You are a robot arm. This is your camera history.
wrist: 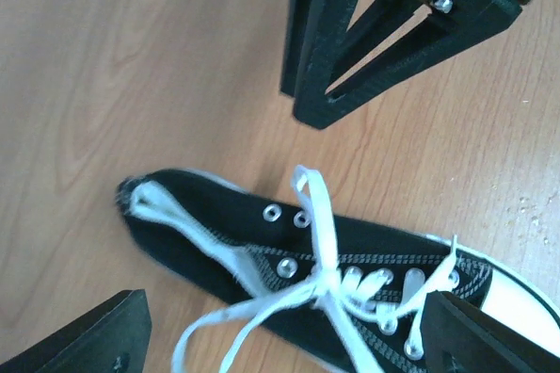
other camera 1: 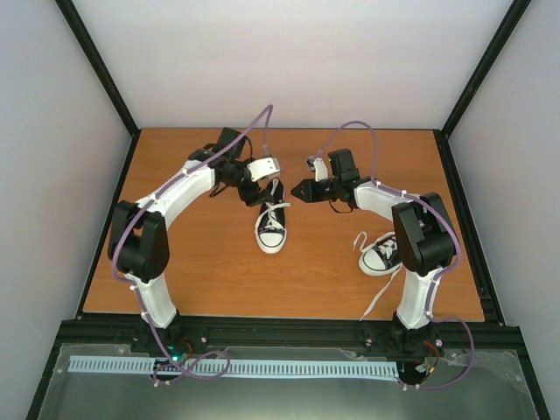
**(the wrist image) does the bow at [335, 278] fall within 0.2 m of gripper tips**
Yes

